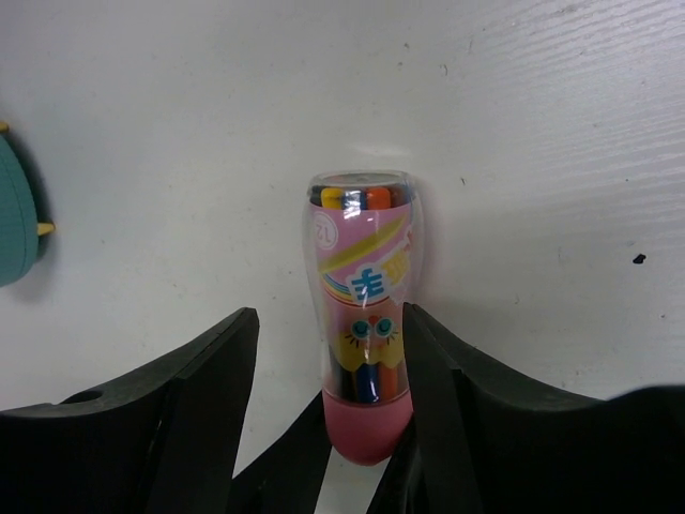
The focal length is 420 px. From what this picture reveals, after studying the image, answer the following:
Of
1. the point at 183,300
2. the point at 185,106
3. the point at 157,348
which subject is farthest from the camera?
the point at 157,348

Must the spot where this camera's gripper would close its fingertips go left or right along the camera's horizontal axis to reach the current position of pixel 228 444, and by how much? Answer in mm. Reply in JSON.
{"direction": "left", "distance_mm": 25}

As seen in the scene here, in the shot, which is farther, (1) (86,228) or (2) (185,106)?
(1) (86,228)

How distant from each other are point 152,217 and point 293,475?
189 mm

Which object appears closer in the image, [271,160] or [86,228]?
[271,160]

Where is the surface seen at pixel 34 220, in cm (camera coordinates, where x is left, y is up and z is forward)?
(23.8, 3.1, 32.2)

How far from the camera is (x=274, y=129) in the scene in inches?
8.44

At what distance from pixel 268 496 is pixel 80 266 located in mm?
274

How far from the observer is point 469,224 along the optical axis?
0.178 metres

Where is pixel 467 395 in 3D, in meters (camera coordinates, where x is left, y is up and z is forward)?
(-0.022, -0.024, 0.074)

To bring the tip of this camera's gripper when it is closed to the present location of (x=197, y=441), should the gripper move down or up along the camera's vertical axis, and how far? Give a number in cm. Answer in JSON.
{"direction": "down", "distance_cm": 1.9}

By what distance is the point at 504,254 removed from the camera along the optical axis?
0.570ft

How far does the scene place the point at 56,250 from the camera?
0.360 m

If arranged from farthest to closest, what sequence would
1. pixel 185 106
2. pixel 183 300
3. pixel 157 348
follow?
1. pixel 157 348
2. pixel 183 300
3. pixel 185 106

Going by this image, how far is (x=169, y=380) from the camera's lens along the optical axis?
8.3 cm

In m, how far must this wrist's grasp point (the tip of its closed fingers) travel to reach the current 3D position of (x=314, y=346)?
0.097

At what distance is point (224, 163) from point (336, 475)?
20.0 cm

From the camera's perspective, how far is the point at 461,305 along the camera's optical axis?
18.9cm

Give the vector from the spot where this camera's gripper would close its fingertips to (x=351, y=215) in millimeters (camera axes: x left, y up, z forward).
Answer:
(-8, 35, 1)

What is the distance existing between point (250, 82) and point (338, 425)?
0.561ft

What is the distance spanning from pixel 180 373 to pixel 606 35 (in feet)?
0.536

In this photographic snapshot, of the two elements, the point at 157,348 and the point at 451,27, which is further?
the point at 157,348

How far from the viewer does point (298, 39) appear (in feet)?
0.638

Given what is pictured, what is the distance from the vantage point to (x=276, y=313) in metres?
0.248

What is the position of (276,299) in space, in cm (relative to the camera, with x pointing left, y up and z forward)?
(3.9, -2.3, 24.5)

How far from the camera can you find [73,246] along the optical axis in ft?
1.133

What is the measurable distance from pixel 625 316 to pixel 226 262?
0.675 ft
